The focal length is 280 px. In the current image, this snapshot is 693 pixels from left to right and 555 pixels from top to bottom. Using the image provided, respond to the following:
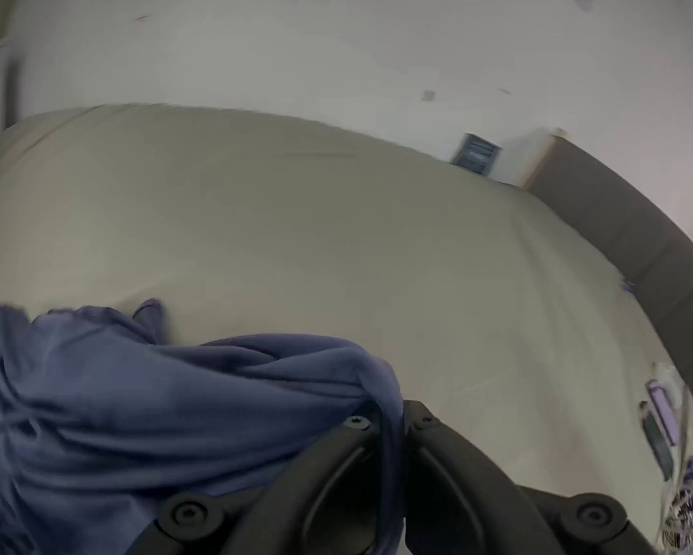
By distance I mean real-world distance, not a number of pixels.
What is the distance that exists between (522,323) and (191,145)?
2.126 feet

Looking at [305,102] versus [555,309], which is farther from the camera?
[305,102]

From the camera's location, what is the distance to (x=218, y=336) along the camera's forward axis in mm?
203

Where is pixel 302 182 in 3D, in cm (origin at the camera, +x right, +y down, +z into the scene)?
(-7.5, -15.5, 44.0)

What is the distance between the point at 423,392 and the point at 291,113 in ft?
2.759

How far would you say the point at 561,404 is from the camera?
239mm

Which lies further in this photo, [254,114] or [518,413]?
[254,114]

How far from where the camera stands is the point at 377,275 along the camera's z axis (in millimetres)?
316

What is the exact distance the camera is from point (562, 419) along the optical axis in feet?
0.730

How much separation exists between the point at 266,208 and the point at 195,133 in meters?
0.353

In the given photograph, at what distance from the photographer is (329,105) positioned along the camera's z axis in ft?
2.505

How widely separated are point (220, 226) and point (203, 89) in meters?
0.646

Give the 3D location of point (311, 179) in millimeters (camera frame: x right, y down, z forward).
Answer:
(-64, -168, 458)

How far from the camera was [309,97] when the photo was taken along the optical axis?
730 millimetres

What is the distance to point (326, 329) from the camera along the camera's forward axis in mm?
239

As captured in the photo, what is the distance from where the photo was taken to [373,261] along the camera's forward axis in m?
0.334

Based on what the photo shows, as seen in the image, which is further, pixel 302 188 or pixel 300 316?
pixel 302 188

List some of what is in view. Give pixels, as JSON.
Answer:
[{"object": "blue shirt", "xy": [140, 414]}]
